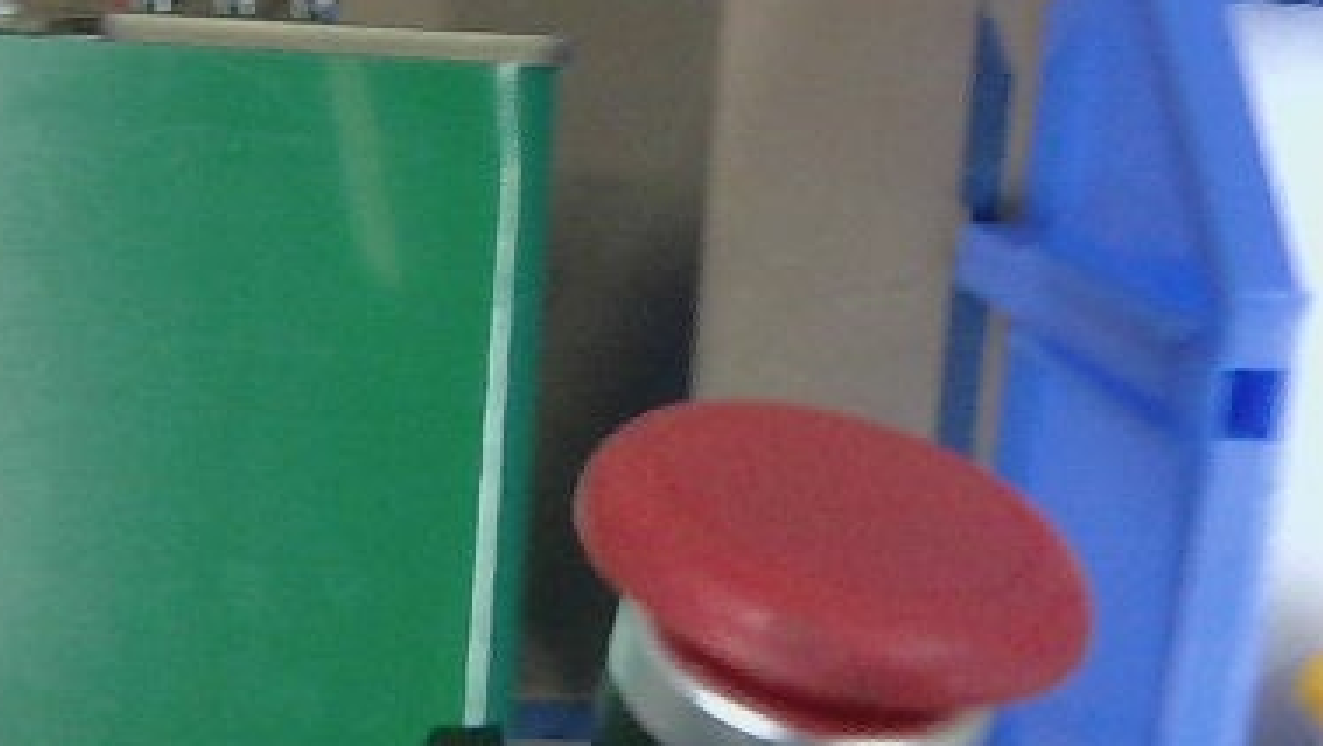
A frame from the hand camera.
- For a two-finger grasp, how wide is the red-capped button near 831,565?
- 4.0 cm
